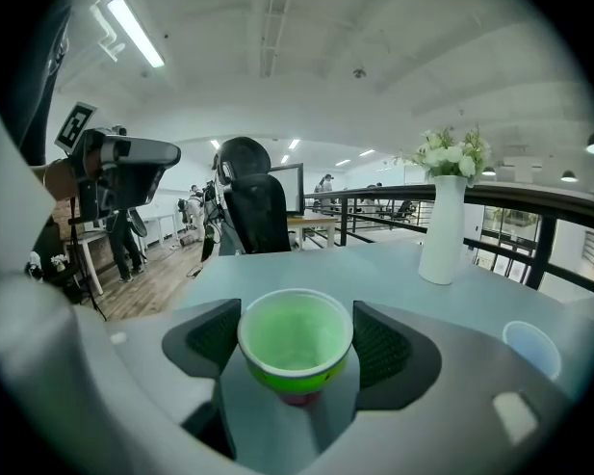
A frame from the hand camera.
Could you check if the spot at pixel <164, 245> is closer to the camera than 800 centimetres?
yep
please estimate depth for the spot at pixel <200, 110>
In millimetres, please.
1895 millimetres
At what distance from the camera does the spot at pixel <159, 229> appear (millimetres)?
3114 millimetres
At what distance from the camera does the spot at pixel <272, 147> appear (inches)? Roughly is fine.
196 inches
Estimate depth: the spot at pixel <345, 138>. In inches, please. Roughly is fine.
108 inches
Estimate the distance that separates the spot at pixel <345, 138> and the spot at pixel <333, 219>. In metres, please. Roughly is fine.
2.60 metres
